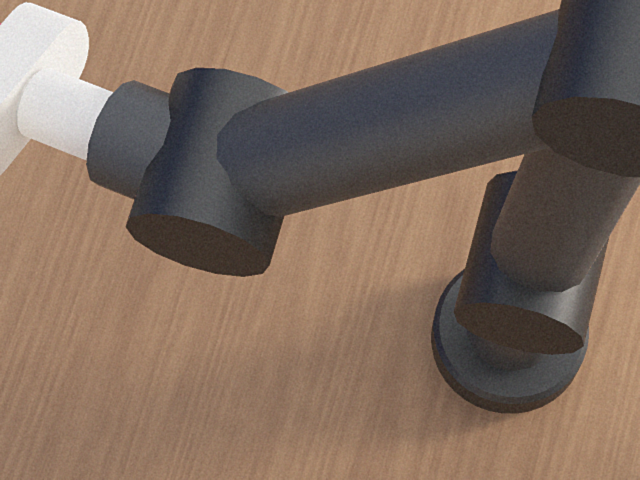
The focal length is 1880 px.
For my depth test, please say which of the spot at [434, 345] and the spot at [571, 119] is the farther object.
The spot at [434, 345].
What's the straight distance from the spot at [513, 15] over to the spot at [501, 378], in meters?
0.31 meters.
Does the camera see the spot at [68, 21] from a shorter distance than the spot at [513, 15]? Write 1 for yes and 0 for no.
1
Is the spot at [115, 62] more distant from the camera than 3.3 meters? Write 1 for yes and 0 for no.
0
